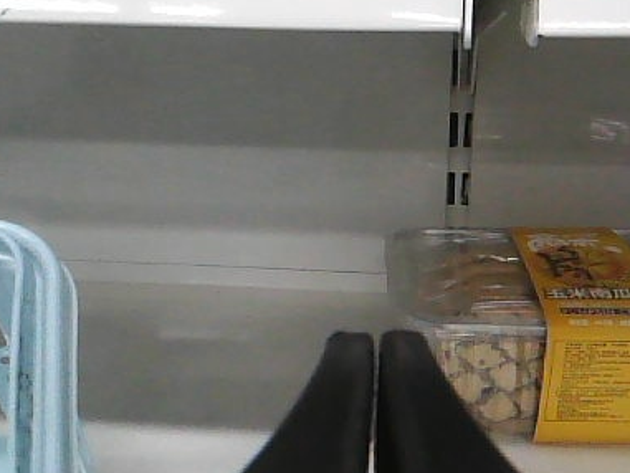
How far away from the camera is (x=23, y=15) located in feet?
0.924

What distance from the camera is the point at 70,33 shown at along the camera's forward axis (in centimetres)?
65.0

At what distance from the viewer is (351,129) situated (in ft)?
2.109

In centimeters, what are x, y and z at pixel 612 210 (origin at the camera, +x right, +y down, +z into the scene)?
(23.4, -2.0, 62.9)

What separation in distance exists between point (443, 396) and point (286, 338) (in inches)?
21.12

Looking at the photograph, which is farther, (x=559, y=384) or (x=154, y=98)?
(x=154, y=98)

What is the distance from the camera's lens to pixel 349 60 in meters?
0.622

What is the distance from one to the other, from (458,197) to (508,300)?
0.622 feet

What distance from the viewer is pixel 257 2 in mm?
268

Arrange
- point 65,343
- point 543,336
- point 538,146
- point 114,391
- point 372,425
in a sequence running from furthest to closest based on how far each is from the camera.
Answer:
1. point 538,146
2. point 114,391
3. point 543,336
4. point 65,343
5. point 372,425

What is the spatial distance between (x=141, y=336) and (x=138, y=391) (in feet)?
0.252

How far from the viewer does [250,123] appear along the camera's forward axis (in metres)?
0.656

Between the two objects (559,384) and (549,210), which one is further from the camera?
(549,210)

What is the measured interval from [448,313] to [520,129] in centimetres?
21.1

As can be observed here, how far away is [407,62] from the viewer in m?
0.614

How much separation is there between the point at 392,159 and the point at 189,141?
16.6 centimetres

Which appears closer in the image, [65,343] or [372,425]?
[372,425]

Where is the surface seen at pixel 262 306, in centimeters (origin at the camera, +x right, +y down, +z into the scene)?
(-4.2, 5.7, 67.5)

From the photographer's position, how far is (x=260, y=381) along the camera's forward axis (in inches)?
22.65

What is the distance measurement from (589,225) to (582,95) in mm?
106

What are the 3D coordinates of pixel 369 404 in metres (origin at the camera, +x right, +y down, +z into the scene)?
(0.006, 0.019, 0.096)

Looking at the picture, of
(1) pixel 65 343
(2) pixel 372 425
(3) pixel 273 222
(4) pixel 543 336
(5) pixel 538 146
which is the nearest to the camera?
(2) pixel 372 425

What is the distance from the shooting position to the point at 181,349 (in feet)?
2.036
